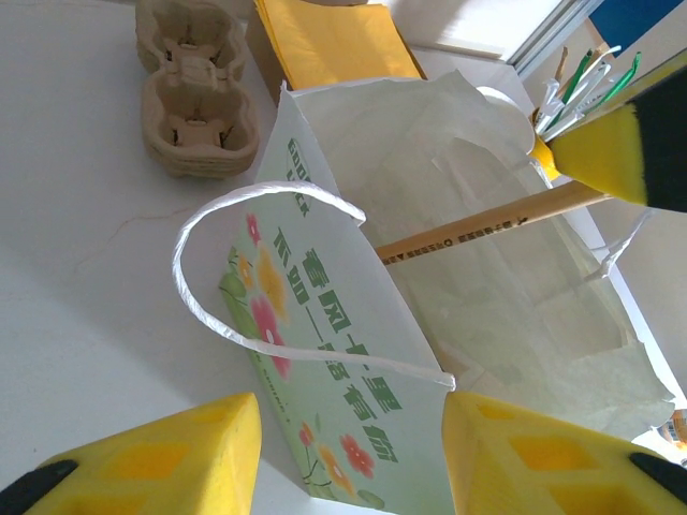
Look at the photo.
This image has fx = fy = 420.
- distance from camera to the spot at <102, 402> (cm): 33.0
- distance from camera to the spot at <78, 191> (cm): 39.0
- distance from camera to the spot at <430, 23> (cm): 70.6
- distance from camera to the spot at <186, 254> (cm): 40.5
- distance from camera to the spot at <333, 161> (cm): 28.3
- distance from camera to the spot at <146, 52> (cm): 40.9
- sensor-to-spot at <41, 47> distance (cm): 43.6
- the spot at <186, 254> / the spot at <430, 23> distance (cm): 57.7
